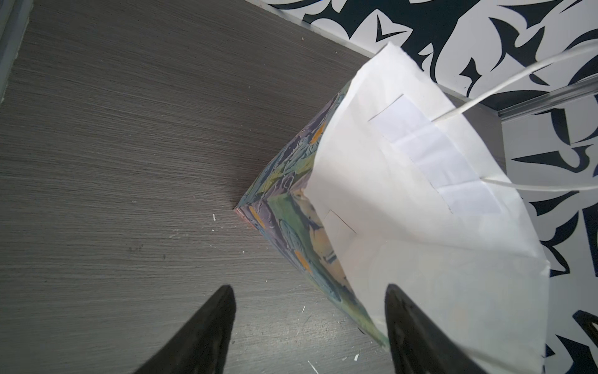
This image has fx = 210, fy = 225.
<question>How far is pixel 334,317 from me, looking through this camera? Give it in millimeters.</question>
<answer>Approximately 369 millimeters.</answer>
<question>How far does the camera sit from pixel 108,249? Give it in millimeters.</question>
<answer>That's 255 millimeters.</answer>
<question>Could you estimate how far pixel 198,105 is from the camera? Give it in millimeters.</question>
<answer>Pixel 198,105 sits about 320 millimeters away.</answer>
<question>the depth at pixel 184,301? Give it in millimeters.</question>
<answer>It's about 280 millimeters away.</answer>
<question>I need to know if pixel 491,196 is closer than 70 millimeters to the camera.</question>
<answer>no</answer>
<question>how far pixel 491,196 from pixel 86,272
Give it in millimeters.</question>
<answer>They're about 421 millimeters apart.</answer>
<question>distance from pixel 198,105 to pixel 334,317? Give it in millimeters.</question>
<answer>About 401 millimeters.</answer>
